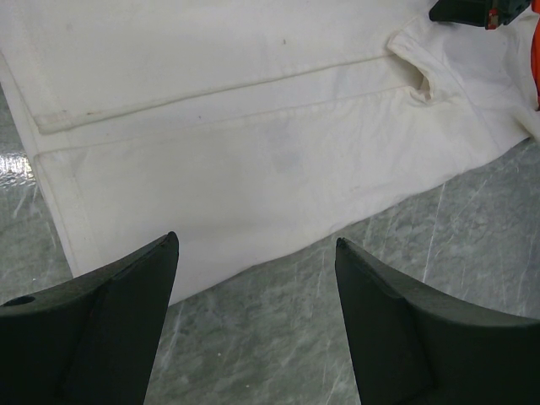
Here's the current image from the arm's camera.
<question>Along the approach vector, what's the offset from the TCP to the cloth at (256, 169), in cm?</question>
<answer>About 13.7cm</answer>
